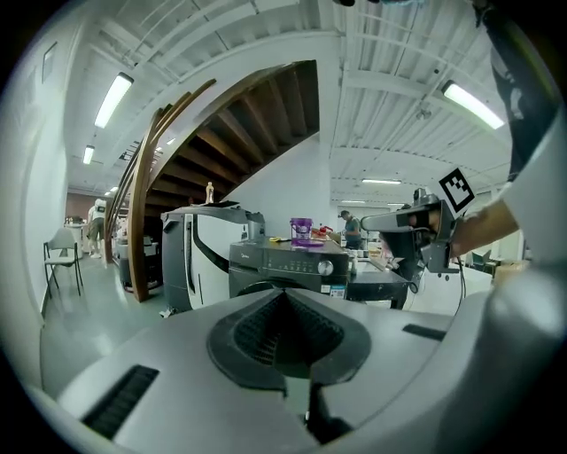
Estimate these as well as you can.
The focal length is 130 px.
**Question:** Give the depth of the round knob at pixel <326, 267> relative to the camera. Round it.
**Answer:** Roughly 21 in.

**Question:** What's the z-distance of the staircase at pixel <238, 132> from the camera? Round it.
**Answer:** Looks like 50 in.

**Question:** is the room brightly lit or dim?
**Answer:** it's brightly lit, with long light fixtures on the ceiling.

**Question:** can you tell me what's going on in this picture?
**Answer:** it's a wide fisheye view from a gripper in a big white indoor space, with a washer-like appliance ahead, wooden stairs behind it and a few people around.

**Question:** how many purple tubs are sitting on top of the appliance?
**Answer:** just one

**Question:** Camera-to-white appliance at pixel <198, 253> range? Round it.
**Answer:** It's roughly 33 in from the lens.

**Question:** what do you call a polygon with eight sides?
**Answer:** a polygon with eight sides is called an octagon.

